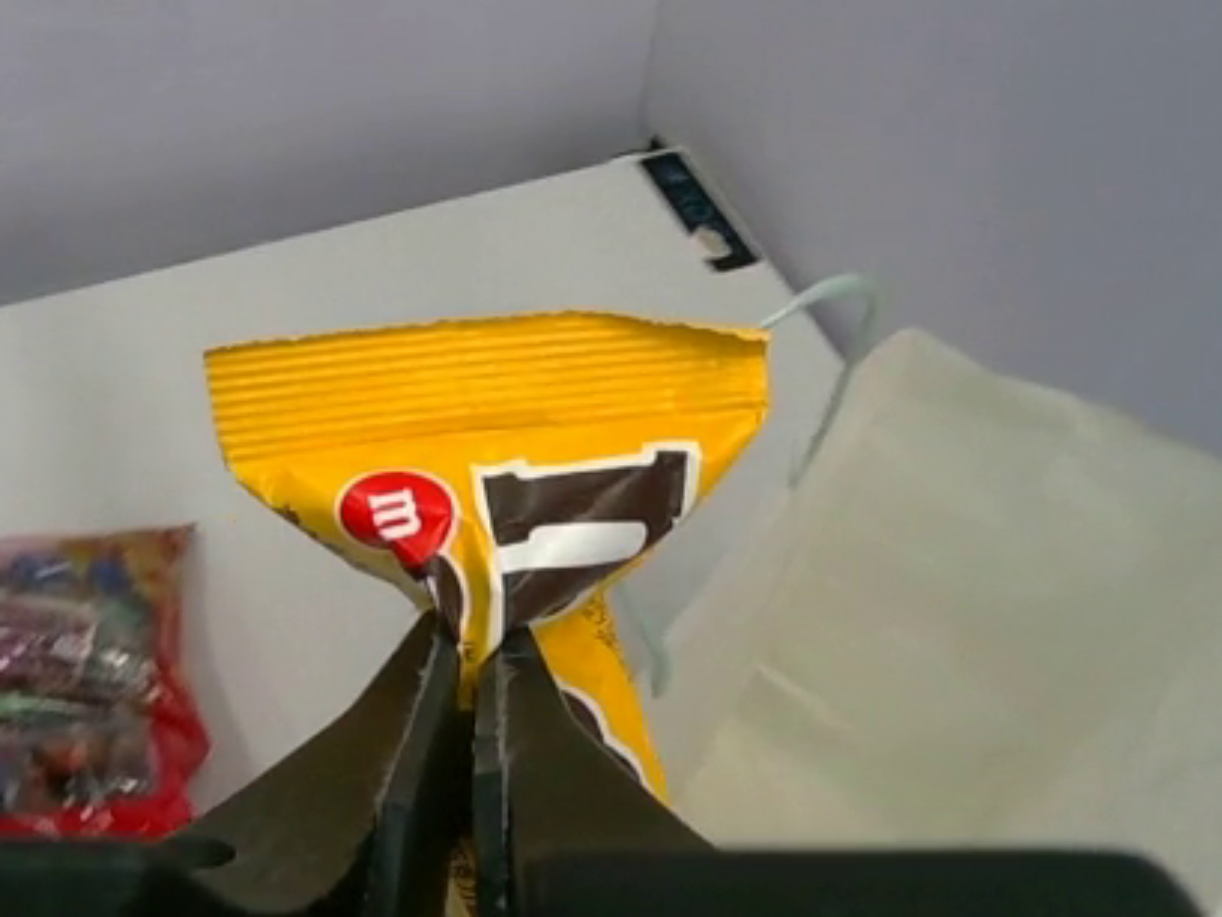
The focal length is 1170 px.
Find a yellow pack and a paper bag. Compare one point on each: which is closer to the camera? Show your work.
Yellow pack: pixel (494, 464), depth ~ 12.9 cm
Paper bag: pixel (996, 631), depth ~ 41.0 cm
Comparison: 12.9 < 41.0
Closer: yellow pack
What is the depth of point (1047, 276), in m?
0.54
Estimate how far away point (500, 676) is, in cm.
12.0
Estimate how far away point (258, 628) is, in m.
0.56
